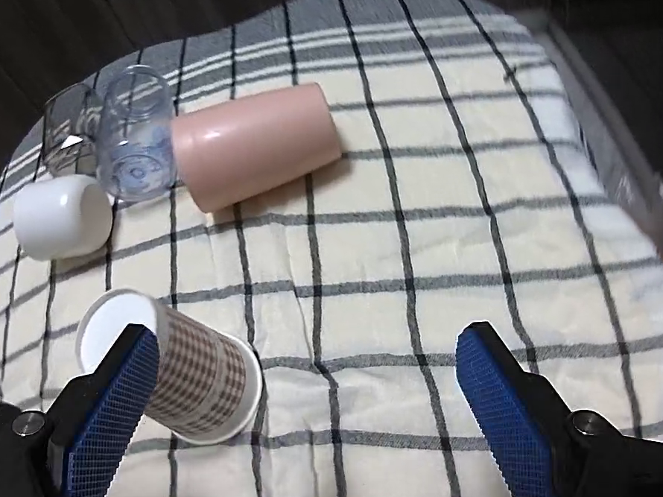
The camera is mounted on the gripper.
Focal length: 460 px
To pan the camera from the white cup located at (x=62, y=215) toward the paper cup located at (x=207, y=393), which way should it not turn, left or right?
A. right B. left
B
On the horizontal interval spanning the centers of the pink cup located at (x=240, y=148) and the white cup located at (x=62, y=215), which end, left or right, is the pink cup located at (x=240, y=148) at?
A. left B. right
B
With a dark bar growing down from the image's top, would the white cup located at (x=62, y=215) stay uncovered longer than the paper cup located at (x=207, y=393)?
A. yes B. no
B
